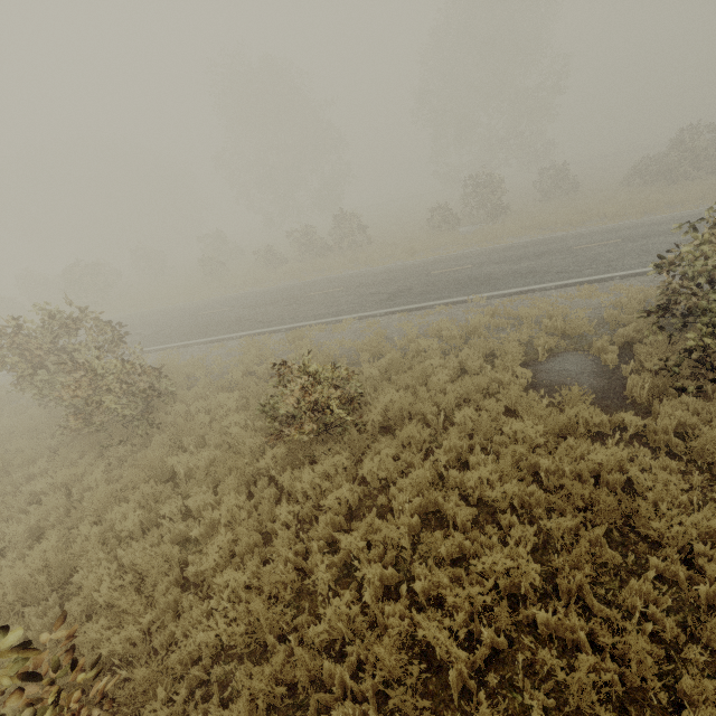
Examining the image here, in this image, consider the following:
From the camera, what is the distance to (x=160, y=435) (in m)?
9.20

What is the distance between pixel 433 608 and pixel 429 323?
8684 millimetres

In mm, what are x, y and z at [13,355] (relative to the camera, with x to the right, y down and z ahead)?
(-8799, -72, 9156)

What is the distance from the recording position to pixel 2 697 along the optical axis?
4223 millimetres

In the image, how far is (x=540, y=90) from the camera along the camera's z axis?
103 ft

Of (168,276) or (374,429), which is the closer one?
(374,429)

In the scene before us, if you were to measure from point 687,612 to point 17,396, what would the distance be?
1895 centimetres

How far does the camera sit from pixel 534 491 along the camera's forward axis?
17.4ft

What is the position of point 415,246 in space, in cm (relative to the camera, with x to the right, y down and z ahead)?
(343, -662, 2130)

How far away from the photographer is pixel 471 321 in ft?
33.7

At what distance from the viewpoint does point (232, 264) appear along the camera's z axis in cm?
3294

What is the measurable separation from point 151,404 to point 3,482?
11.2ft

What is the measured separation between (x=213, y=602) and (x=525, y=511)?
14.8 ft

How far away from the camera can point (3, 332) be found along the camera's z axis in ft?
29.4

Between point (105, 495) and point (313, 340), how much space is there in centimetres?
720

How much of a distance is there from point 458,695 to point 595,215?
75.9 ft

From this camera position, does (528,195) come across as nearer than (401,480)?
No

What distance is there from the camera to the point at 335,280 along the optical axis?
18766mm

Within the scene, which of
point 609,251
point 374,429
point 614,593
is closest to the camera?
point 614,593

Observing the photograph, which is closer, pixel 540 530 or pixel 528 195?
pixel 540 530

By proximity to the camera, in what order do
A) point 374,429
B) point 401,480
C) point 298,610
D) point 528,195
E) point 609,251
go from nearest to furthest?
1. point 298,610
2. point 401,480
3. point 374,429
4. point 609,251
5. point 528,195

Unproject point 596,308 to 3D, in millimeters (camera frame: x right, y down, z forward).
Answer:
(6823, -1422, 10227)
